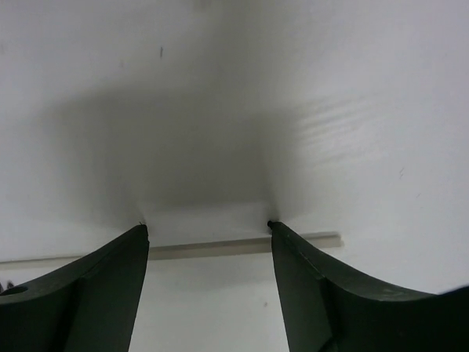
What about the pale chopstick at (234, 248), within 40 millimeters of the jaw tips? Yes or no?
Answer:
Yes.
